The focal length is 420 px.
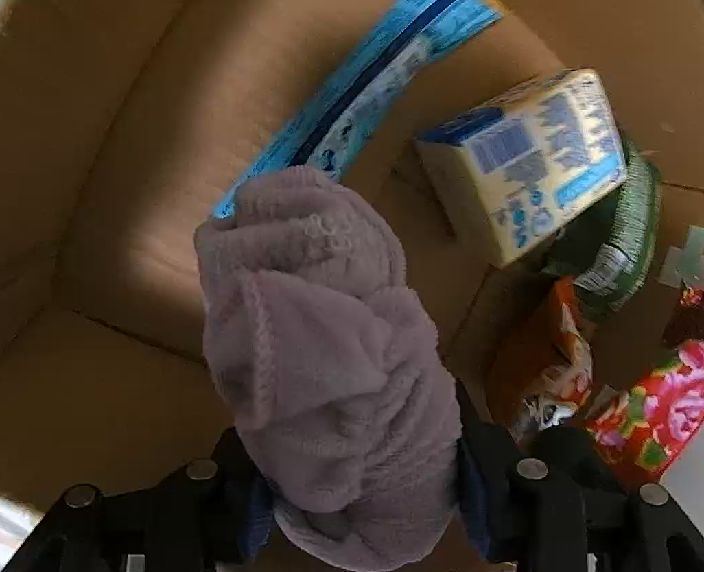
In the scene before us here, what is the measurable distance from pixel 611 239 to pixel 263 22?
0.204 m

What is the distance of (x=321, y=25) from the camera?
0.162 m

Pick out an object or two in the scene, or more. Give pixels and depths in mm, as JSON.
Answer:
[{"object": "blue pack", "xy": [359, 87], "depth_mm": 162}, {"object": "open cardboard box", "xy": [97, 100], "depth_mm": 113}, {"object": "bunched mauve fleece cloth", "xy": [324, 346], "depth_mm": 75}, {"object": "yellow-and-blue pack", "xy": [536, 162], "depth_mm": 170}]

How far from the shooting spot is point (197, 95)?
15.5cm

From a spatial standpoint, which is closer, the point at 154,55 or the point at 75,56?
the point at 75,56

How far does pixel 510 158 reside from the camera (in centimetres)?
16.7

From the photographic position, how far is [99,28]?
0.082 meters

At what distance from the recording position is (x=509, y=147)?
165mm

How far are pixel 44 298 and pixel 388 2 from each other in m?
0.208

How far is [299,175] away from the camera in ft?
0.306

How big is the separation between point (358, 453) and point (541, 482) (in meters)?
0.037

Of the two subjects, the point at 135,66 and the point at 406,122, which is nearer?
the point at 135,66

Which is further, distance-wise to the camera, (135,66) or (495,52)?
(495,52)

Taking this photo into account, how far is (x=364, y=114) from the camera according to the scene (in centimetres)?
16.7

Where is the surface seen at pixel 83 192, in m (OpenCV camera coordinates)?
(-0.113, -0.039, 0.148)

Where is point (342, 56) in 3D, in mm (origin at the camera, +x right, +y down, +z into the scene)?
(-5, -103, 170)

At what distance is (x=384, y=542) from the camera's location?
0.277 feet

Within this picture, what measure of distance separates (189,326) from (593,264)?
20.6cm
